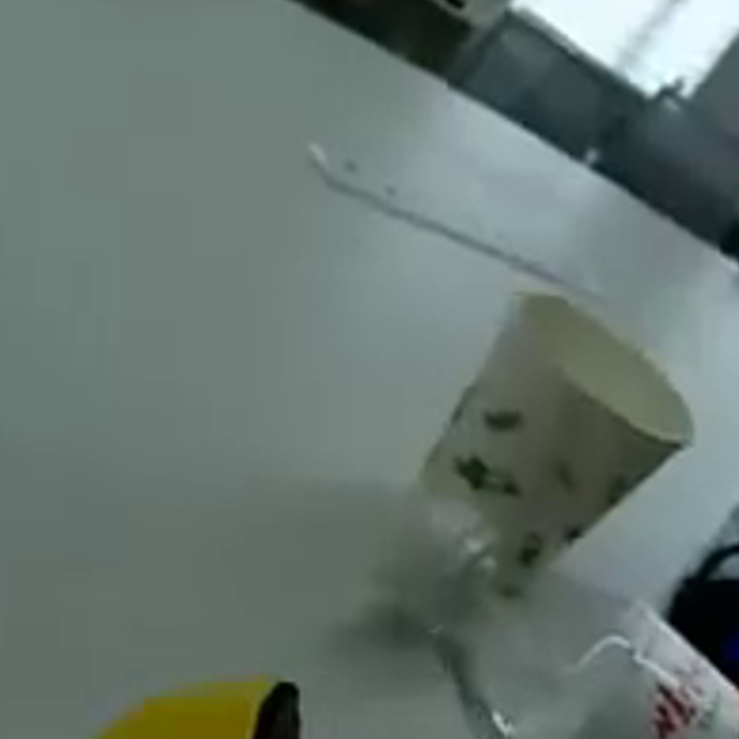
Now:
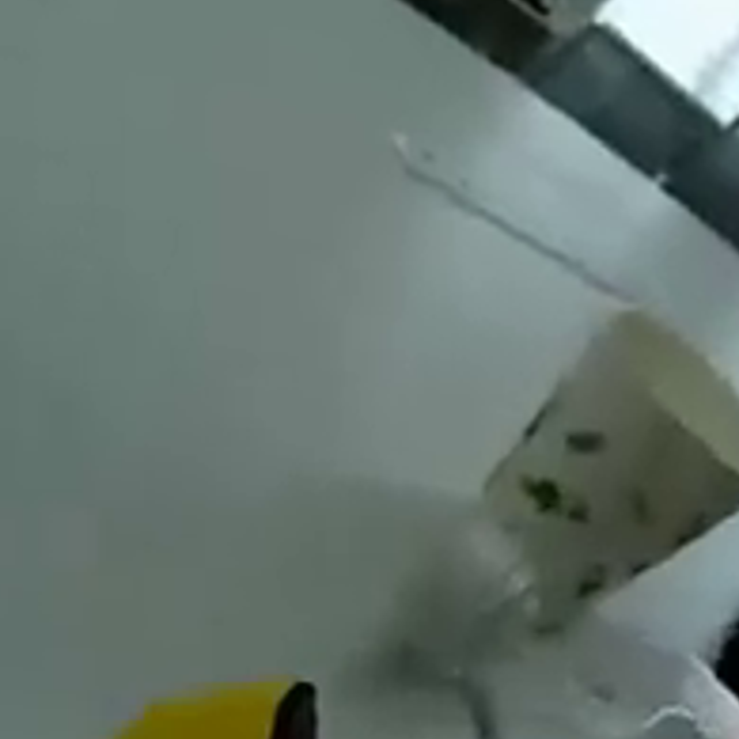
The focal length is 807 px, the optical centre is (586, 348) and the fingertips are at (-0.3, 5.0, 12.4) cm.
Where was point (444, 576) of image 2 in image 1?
[408, 548]
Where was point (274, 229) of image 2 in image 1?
[208, 255]
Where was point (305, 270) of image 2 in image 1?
[240, 291]
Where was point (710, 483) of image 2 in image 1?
[623, 446]
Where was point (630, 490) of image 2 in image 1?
[553, 461]
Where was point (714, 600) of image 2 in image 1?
[664, 557]
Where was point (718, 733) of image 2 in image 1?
[661, 665]
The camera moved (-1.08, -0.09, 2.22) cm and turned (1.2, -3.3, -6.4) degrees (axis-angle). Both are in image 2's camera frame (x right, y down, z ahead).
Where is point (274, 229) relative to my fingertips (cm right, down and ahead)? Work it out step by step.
Match in image 1: (208, 255)
Lens distortion: too large to triangulate
Depth ≈ 29.5 cm
Right of the camera ≈ -12.1 cm
Down from the camera ≈ -4.6 cm
From the fingertips = (right, down, depth) − fingertips = (-12.1, -4.6, 29.5) − (-0.3, 5.0, 12.4) = (-11.8, -9.6, 17.1) cm
Between the fingers? no
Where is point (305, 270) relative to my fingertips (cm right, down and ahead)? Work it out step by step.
Match in image 1: (240, 291)
Lens distortion: too large to triangulate
Depth ≈ 29.1 cm
Right of the camera ≈ -10.6 cm
Down from the camera ≈ -2.9 cm
From the fingertips = (right, down, depth) − fingertips = (-10.6, -2.9, 29.1) − (-0.3, 5.0, 12.4) = (-10.3, -7.9, 16.7) cm
Between the fingers? no
